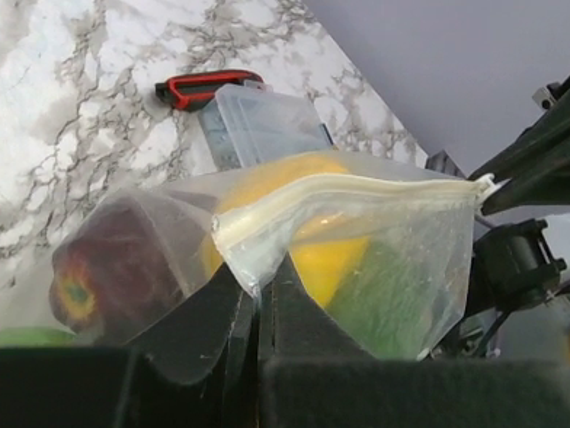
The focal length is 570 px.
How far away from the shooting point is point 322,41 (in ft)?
2.643

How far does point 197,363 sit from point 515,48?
2.751 ft

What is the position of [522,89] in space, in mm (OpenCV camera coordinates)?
(349, -183, 826)

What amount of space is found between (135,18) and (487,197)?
38.9 centimetres

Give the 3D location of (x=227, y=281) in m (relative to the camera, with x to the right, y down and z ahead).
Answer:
(-0.011, 0.013, 0.111)

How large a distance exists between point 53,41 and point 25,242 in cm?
17.7

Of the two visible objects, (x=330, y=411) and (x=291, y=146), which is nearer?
(x=330, y=411)

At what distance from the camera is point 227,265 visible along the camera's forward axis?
0.398 ft

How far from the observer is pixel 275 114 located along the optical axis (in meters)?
0.552

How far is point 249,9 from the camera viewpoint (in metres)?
0.694

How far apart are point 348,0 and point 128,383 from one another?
2.829 ft

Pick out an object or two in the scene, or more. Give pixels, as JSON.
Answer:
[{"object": "dark red fruit", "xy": [114, 268]}]

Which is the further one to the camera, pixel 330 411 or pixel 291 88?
pixel 291 88

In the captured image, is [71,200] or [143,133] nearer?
[71,200]

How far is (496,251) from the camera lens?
0.610 meters

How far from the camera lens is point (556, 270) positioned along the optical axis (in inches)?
22.52

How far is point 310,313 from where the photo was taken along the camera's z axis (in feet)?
0.312

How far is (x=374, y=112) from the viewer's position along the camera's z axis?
0.824 metres
